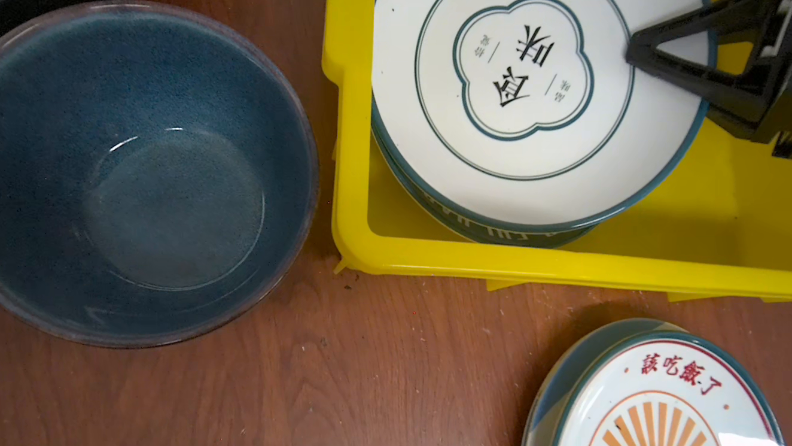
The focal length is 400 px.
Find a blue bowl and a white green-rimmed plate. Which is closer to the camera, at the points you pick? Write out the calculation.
Blue bowl: at (123, 152), depth ≈ 21.7 cm
White green-rimmed plate: at (522, 125), depth ≈ 24.9 cm
Compare the depths: 21.7 < 24.9
Closer to the camera: blue bowl
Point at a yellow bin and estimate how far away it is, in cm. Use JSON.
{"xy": [753, 225], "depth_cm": 33.7}
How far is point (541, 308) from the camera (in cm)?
28.6
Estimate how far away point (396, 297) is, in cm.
25.8
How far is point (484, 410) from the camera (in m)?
0.264
